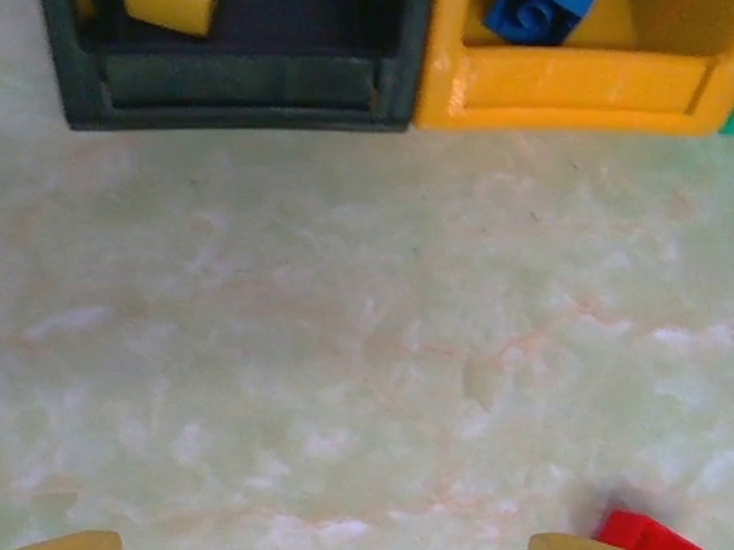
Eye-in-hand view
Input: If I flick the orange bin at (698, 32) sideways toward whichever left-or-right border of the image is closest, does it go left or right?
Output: Right.
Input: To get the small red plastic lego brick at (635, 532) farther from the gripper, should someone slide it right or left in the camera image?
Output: Right.
